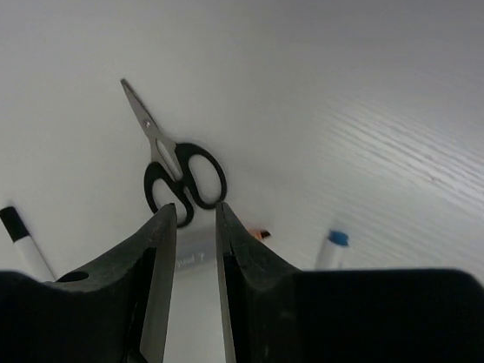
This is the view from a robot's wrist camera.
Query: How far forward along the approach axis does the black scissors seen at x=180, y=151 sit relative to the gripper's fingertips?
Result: 8.1 cm
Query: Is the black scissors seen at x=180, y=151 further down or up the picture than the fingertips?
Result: up
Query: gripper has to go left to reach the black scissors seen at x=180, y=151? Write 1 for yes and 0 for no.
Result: 1
